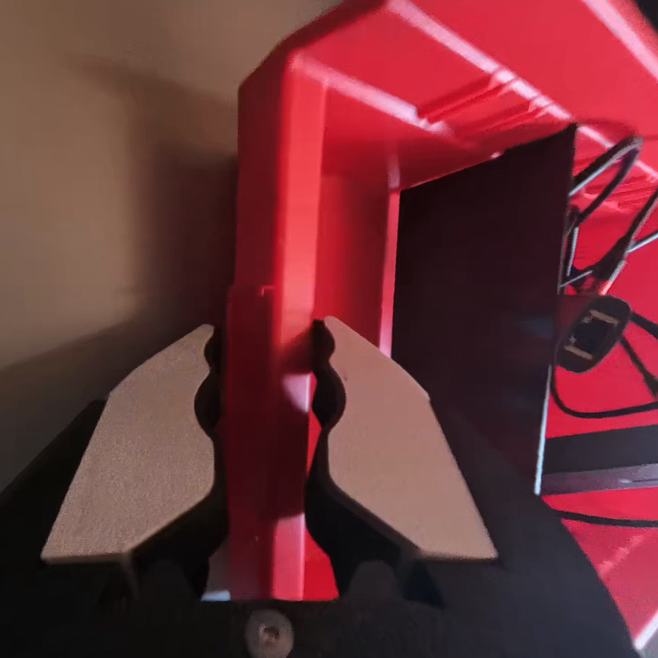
> Please report the distance between the lens and the black divider @ (475,290). Use cm. Number only.
17.7
> Please report the distance between the lens and the black usb hub @ (591,334). Use cm. Number only.
15.8
> Please report the distance between the lens and the red bin @ (273,248). Use cm. Number only.
11.2
> Please report the distance between the lens and the long black hub @ (640,455). Use cm. Number only.
23.6
> Please report the distance between the lens and the spot at (117,429). Use cm. Number only.
7.8
> Please report the distance between the lens and the spot at (101,476). Use cm. Number only.
6.7
> what depth is the spot at (231,266) at
Use cm. Number only.
16.0
